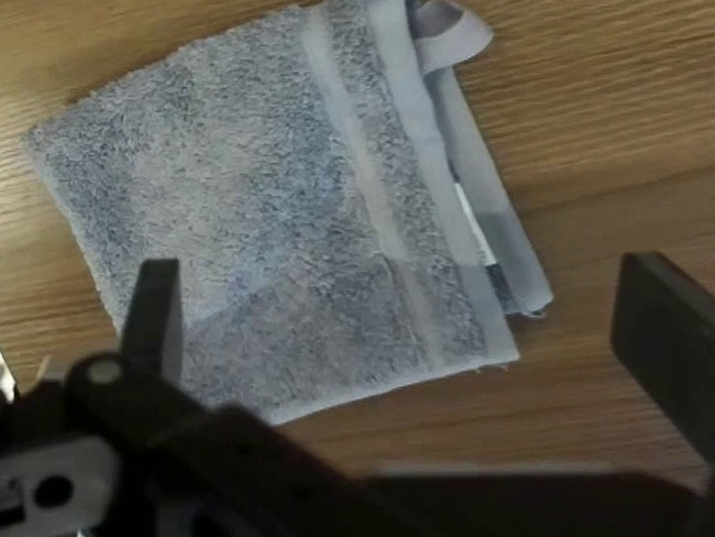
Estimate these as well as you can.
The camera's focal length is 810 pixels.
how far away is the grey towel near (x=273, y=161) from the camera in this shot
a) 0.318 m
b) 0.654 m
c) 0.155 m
a) 0.318 m
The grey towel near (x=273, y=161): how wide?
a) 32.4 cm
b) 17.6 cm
b) 17.6 cm
